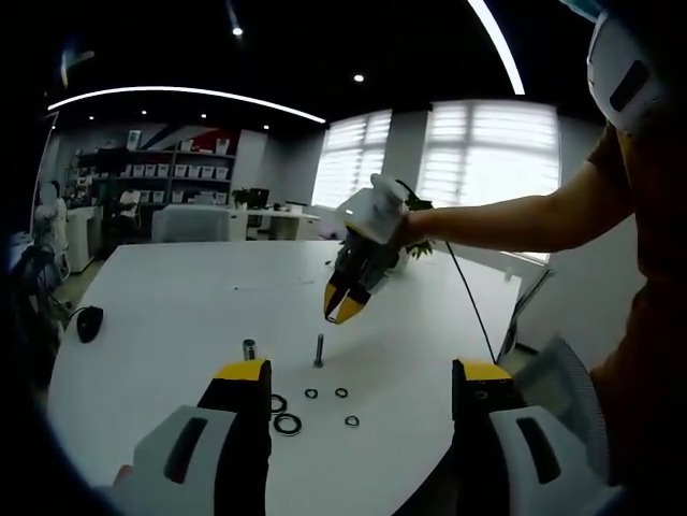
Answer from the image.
The z-distance from the camera to the spot at 309,182 is 447cm.
Between the spot at 404,119 and the spot at 287,192, the one more in the foreground is the spot at 404,119.
Between the spot at 505,257 and the spot at 383,346, the one more in the foreground is the spot at 383,346.
Comparing how far the spot at 447,178 and the spot at 212,175 are from the camera, the farther is the spot at 212,175.
